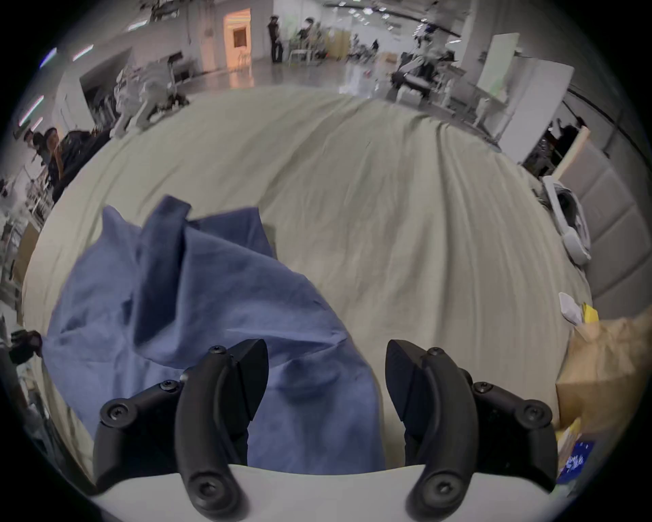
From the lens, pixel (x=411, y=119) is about 37.4 centimetres away.
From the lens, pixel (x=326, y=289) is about 15.8 centimetres away.
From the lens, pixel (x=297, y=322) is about 17.7 centimetres away.
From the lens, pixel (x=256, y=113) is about 32.2 centimetres away.
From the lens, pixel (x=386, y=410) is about 11.6 centimetres away.
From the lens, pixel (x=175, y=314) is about 16.9 centimetres away.
